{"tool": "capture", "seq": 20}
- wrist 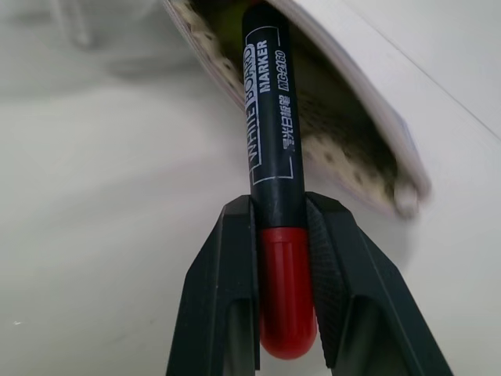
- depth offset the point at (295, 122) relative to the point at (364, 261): 0.038 meters.
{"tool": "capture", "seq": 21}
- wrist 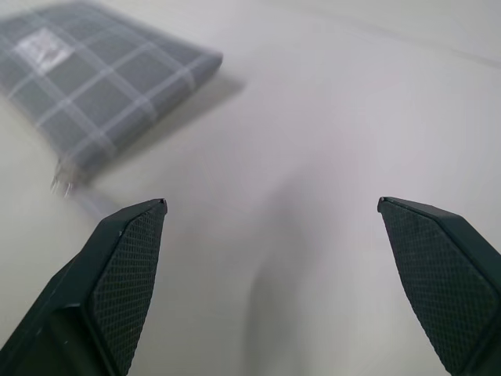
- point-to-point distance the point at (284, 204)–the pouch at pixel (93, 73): 0.175 meters.
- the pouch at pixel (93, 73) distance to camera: 0.229 meters.
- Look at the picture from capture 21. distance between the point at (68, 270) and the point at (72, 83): 0.209 meters.
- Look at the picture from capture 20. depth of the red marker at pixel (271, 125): 0.099 meters.
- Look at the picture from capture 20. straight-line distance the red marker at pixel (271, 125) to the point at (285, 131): 0.005 meters.
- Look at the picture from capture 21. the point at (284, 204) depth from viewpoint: 0.170 meters.
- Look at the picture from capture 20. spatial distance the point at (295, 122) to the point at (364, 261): 0.054 meters.
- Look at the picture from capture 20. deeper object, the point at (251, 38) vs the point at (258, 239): The point at (251, 38).
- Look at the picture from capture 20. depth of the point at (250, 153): 0.102 meters.
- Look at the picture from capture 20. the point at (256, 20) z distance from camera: 0.107 meters.
